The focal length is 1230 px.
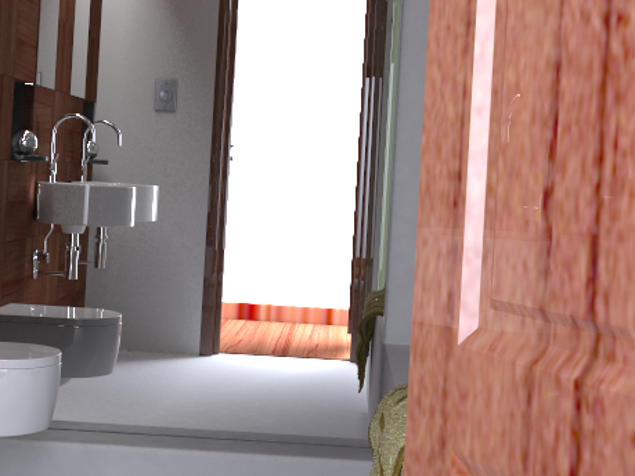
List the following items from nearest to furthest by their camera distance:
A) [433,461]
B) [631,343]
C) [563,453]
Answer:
[631,343]
[563,453]
[433,461]

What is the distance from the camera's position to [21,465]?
12.2ft

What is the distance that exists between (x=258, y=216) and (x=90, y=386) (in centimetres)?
74

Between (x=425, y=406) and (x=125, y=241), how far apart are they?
9.23 feet

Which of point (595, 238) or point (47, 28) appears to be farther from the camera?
point (47, 28)

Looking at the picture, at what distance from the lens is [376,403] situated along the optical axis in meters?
3.83

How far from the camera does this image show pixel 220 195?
3812 mm

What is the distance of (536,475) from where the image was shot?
3.09ft

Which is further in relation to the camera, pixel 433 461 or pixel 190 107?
pixel 190 107

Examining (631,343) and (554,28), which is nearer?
(631,343)

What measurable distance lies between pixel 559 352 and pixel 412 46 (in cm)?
295

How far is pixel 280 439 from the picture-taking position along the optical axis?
3.85m

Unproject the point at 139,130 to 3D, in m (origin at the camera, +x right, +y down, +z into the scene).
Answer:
(-0.56, -0.33, 3.81)

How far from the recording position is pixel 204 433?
385 centimetres

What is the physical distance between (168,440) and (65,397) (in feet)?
1.15

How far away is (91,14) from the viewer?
12.4 feet

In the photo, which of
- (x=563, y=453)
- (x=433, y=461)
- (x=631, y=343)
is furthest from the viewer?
(x=433, y=461)

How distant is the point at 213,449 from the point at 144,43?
1.26m

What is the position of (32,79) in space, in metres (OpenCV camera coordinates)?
(-0.89, -0.49, 3.81)

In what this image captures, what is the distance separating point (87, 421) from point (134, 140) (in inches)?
34.8

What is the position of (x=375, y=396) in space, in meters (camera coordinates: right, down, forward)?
(0.18, 0.49, 3.83)

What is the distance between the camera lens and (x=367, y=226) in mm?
3808

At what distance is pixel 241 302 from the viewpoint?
383 centimetres
